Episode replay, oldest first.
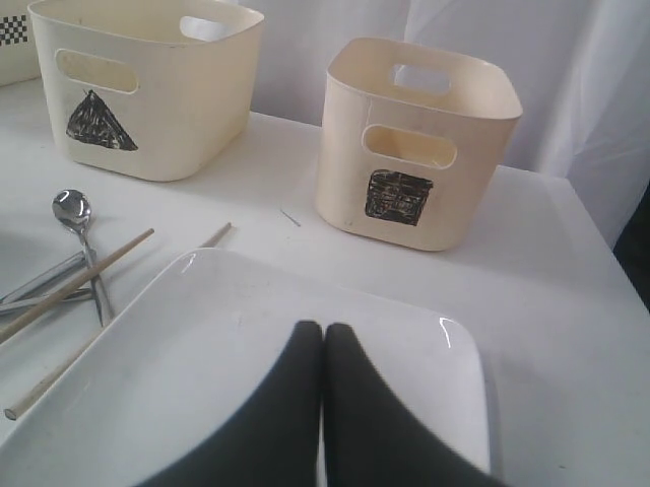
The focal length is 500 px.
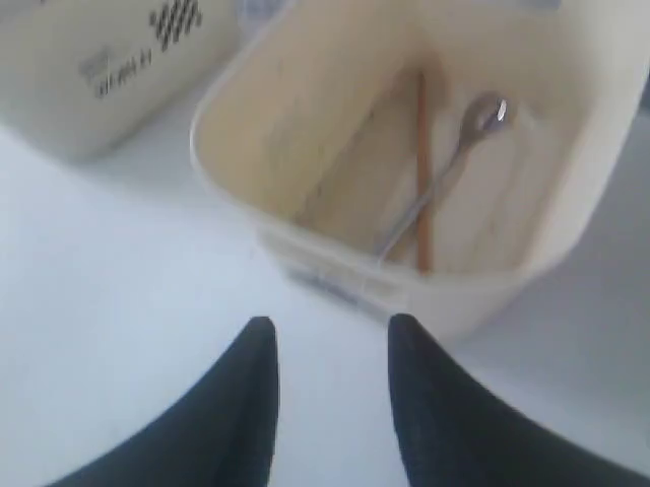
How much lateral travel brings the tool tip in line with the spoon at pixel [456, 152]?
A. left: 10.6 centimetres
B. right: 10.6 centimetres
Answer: B. right: 10.6 centimetres
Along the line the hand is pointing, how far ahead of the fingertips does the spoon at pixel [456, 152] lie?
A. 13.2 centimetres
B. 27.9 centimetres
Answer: B. 27.9 centimetres
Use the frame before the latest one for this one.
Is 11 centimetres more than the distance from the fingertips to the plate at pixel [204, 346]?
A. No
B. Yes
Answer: A. No
